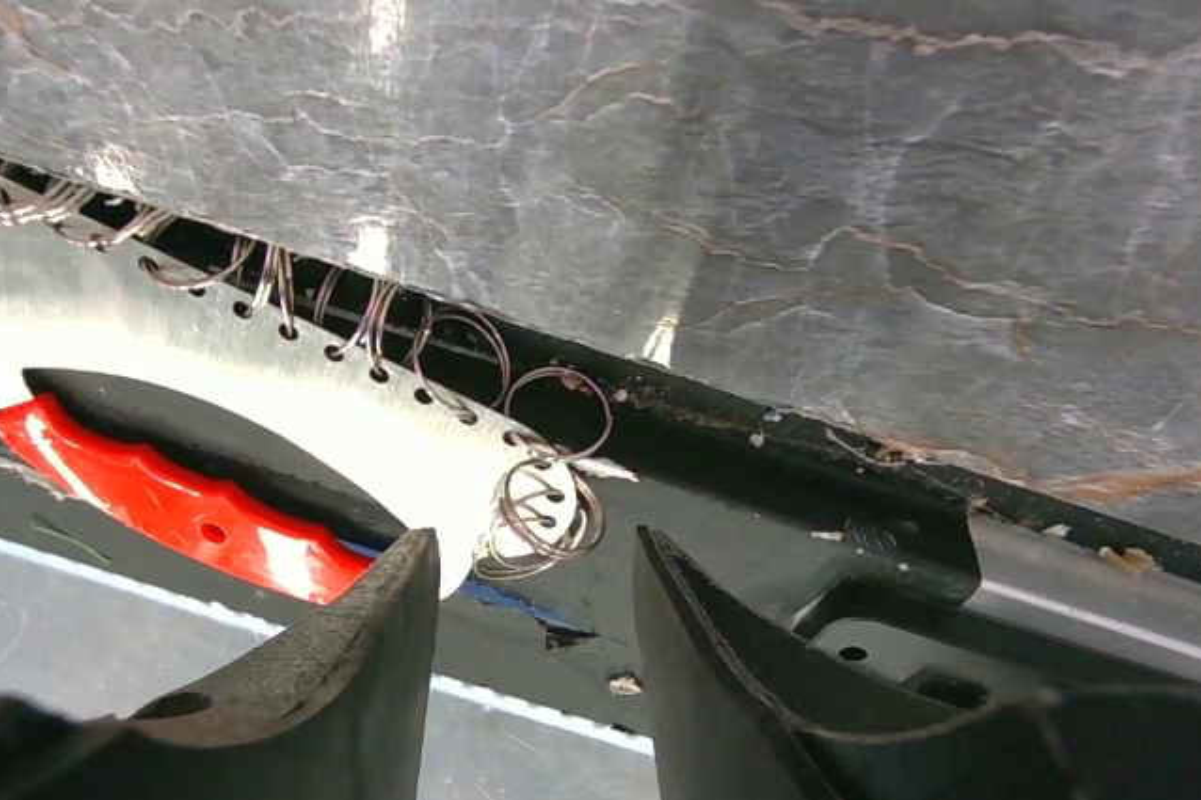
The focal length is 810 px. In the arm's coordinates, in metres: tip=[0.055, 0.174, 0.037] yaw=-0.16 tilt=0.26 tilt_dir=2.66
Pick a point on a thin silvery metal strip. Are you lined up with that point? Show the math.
Thin silvery metal strip: pixel (64, 309)
Spot straight below the gripper: (572, 431)
Gap right in the image ≈ -0.110 m
Gap up in the image ≈ 0.018 m
Image right, in the arm's axes = (cos(yaw), sin(yaw)) = (cos(-0.16), sin(-0.16)) = (0.987, -0.159)
Image up, in the arm's axes = (-sin(yaw), cos(yaw)) = (0.159, 0.987)
Move = gap right × image right + gap up × image up = -0.110 × (0.987, -0.159) + 0.018 × (0.159, 0.987) = (-0.106, 0.035) m
Target = tip + move = (0.055, 0.174) + (-0.106, 0.035) = (-0.051, 0.209) m
Length of the move = √((-0.106)² + 0.035²) = 0.112 m
Lined up (within 0.02 m)? 0.112 ≥ 0.02, so no
